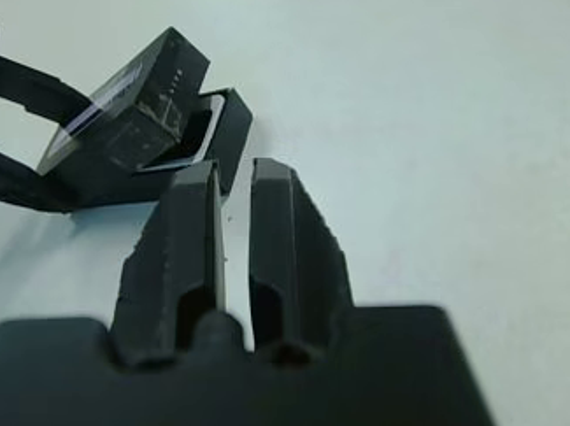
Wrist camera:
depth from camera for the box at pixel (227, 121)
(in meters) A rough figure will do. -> 0.24
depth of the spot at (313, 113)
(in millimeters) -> 240
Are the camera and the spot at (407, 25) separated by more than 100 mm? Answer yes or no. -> yes
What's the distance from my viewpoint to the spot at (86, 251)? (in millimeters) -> 261
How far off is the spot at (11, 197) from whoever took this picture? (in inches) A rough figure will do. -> 11
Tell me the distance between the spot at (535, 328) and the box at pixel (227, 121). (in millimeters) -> 149
